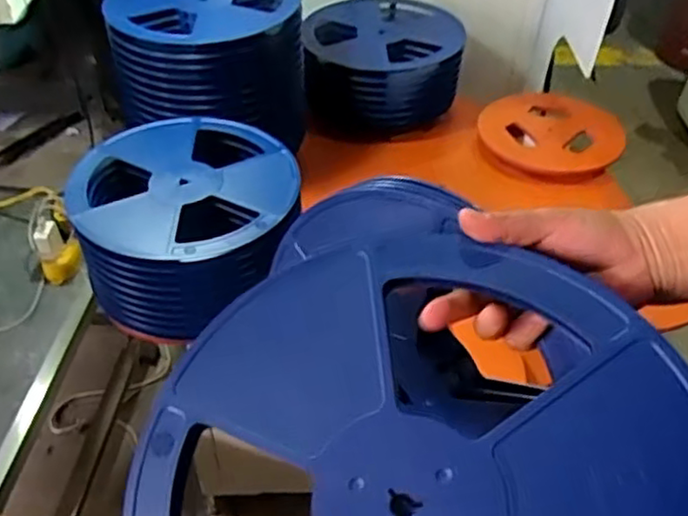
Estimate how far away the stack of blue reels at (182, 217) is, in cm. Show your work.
Endpoints: (64, 211), (300, 211)
Physical size ≈ 34.4 cm
Apparent size = 300 − 64 = 236 px
Focal length ≈ 670 px
Depth = focal length × physical size ÷ apparent size = 670 × 34.4 ÷ 236 = 97.7 cm
